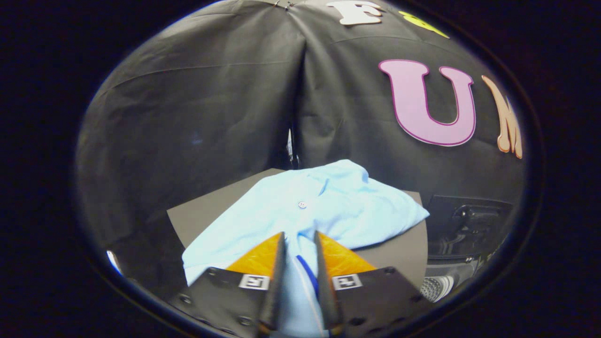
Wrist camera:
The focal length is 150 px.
**For this image, is the spot at [373, 145] less than 80 cm away from the camera? Answer yes or no.**
yes

**Report the depth value at the spot at [257, 70]. Tell me briefly.**
The spot at [257, 70] is at a depth of 29.8 cm.

**Is it more than 88 cm from the camera to the spot at [256, 135]? Answer yes or no.**
no

**Is the separation between the spot at [403, 151] and the camera under 30 cm? Answer yes or no.**
no

**Can you tell how far the spot at [270, 87] is from the camera? Tell me briefly.**
The spot at [270, 87] sits 34.1 cm from the camera.

**I'd like the distance from the camera to the spot at [248, 159]. Tell me briefly.**
In this image, the depth of the spot at [248, 159] is roughly 38.4 cm.

**So how far away from us is the spot at [252, 170] in this picture? Tell me briefly.**
Looking through the camera, the spot at [252, 170] is about 40.0 cm away.

